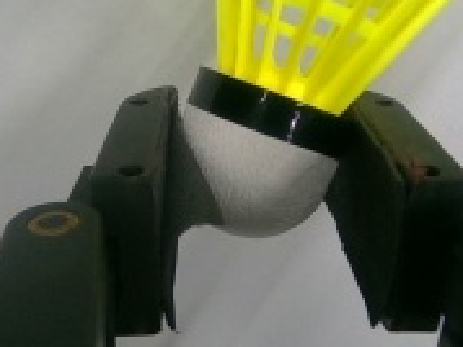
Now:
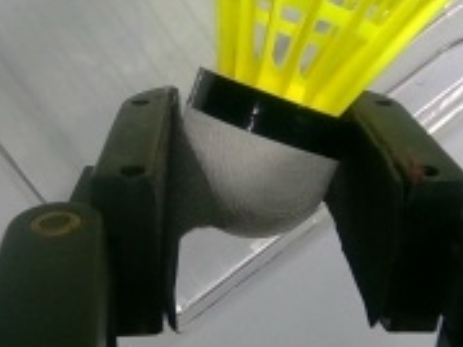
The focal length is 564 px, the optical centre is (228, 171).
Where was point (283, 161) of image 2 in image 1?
moved
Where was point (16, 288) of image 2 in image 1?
on the gripper
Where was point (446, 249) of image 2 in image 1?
on the gripper
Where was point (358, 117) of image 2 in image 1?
on the gripper
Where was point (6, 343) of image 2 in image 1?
on the gripper
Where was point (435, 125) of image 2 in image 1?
out of view
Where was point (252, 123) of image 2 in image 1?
moved
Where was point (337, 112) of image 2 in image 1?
on the gripper
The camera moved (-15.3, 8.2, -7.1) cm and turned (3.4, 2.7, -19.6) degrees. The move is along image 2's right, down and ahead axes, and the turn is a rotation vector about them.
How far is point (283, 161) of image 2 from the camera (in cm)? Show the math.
In image 1: it moved, so can't triangulate
Estimated depth ≈ 9.1 cm
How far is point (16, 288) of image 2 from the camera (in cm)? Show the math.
In image 1: it moves with the camera, so can't triangulate
Estimated depth ≈ 6.3 cm
